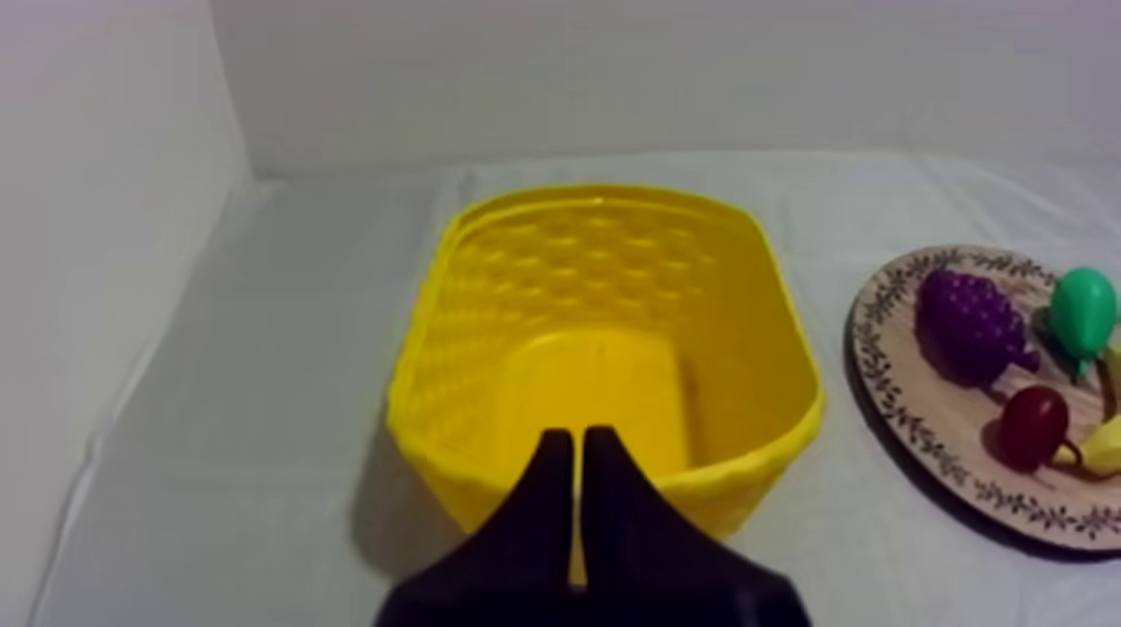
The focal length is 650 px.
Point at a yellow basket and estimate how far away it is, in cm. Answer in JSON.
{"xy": [604, 316], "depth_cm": 46.7}
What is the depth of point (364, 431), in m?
0.409
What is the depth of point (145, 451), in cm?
39.2
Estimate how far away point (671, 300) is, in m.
0.446
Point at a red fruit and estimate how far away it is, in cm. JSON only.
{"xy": [1033, 426], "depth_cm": 32.8}
